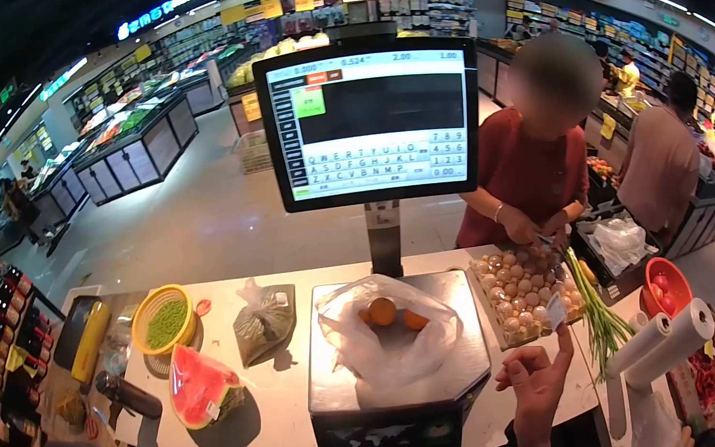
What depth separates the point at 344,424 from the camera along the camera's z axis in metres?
0.458

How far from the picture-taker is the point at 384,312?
0.556m

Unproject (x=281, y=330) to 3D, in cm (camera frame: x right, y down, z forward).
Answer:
(-20.0, 27.5, 71.8)

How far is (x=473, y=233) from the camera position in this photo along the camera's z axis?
1.000 meters

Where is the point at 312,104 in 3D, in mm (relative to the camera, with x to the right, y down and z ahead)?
(-71, -186, 435)

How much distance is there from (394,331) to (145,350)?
0.768 meters

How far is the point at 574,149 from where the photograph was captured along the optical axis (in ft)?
2.323

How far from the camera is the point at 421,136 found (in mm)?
468

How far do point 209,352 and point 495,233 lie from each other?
0.966m

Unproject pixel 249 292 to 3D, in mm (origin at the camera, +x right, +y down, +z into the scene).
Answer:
(-242, 151, 618)

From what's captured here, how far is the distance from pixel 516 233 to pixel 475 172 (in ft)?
1.108

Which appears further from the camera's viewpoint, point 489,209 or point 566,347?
point 489,209

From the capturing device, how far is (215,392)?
0.519m

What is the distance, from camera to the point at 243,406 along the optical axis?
0.581 m

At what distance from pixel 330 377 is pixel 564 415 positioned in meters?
0.576

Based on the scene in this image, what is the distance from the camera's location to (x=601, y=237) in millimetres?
799

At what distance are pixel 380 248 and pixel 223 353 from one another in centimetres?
53.3

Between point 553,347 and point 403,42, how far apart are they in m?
0.776

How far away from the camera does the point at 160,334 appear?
28.80 inches
